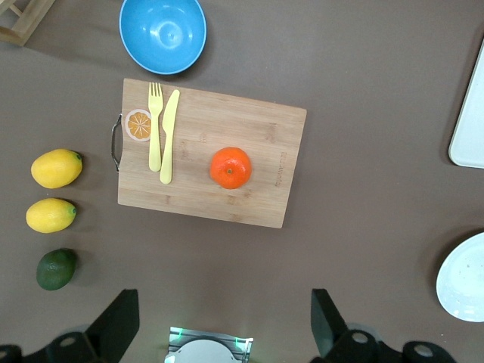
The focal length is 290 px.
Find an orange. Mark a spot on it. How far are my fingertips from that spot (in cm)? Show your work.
Where the fingertips would meet: pixel (226, 295), depth ≈ 16.4 cm
Orange: pixel (231, 166), depth ≈ 49.7 cm
Forward = object depth − fingertip depth = 49.7 − 16.4 = 33.3 cm
Right of the fingertips ≈ -1.2 cm
Down from the fingertips ≈ -9.3 cm
Straight-line distance = √(forward² + right² + down²) = √(33.3² + (-1.2)² + (-9.3)²) = 34.6 cm
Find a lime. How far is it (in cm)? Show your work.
Position in the image: (56, 268)
Opposite edges: (52, 290), (59, 249)
Size in pixels = √((59 − 52)² + (290 − 249)²) = 42 px
Physical size ≈ 7.9 cm
Distance = focal length × physical size / size in pixels = 290 × 7.9 / 42 = 54.5 cm
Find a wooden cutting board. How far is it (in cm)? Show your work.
Position in the image: (214, 121)
Opposite edges: (123, 141), (294, 168)
Size in pixels = √((294 − 123)² + (168 − 141)²) = 173 px
Physical size ≈ 31.9 cm
Distance = focal length × physical size / size in pixels = 290 × 31.9 / 173 = 53.5 cm
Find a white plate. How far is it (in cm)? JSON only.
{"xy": [461, 274], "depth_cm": 63.4}
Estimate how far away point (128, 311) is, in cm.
13.8
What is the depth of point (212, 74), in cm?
51.9
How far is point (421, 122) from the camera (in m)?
0.550
